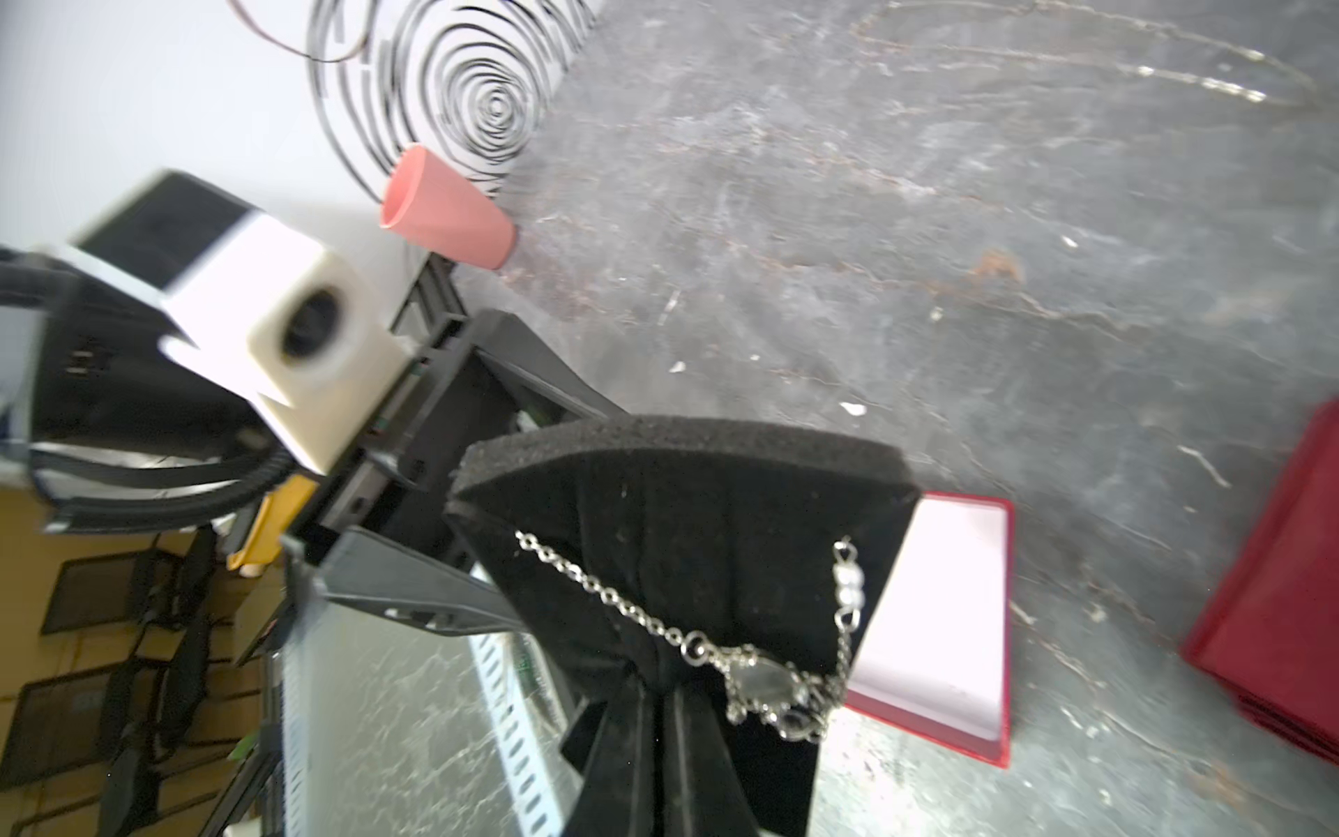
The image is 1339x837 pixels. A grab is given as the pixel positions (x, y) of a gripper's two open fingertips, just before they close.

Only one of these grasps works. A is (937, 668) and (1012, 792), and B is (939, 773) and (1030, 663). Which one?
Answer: A

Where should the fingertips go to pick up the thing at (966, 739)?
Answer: [[935, 668], [1015, 792]]

